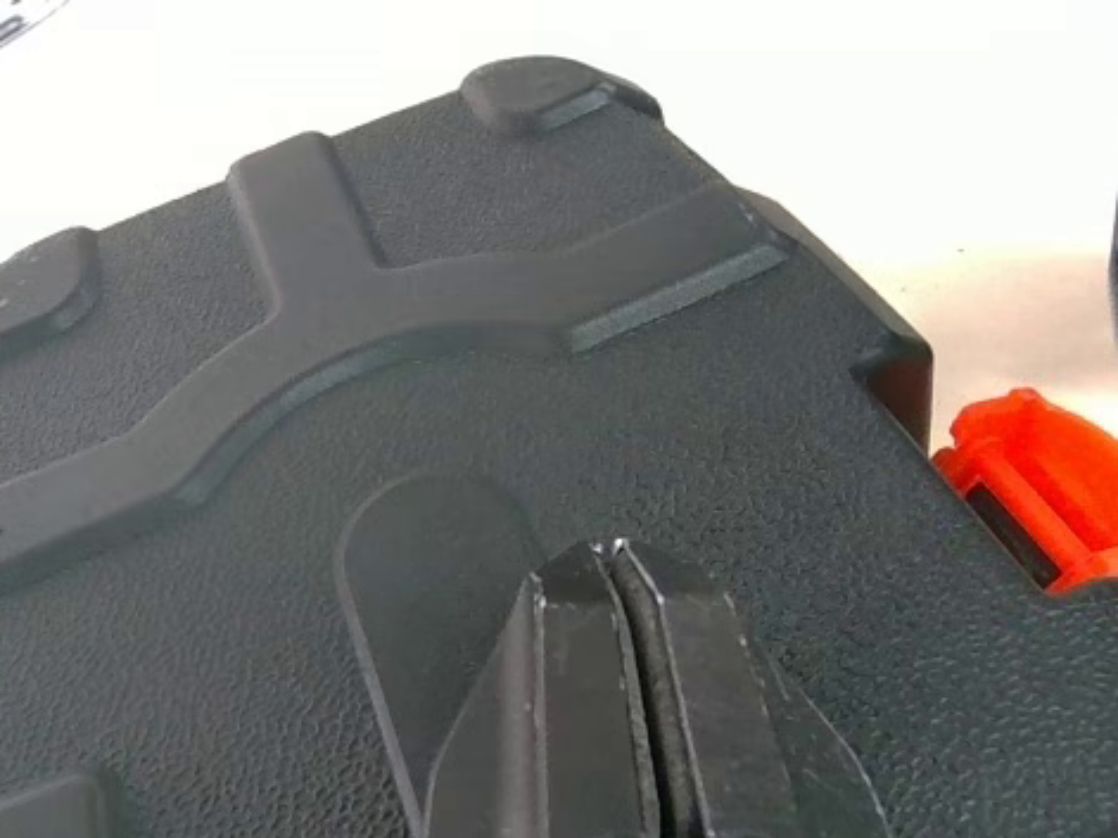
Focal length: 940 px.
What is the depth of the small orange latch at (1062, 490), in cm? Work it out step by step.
Physical span ≈ 1.4 cm
Opposite edges: (1024, 527), (1115, 440)
Span in pixels = √((1115 - 1024)² + (527 - 440)²) = 126 px
Distance from the camera = focal length × physical span / span in pixels = 940 × 1.4 / 126 = 10.4 cm
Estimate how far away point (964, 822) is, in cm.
9.2
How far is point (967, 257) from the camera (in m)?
0.20
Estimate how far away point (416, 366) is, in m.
0.14
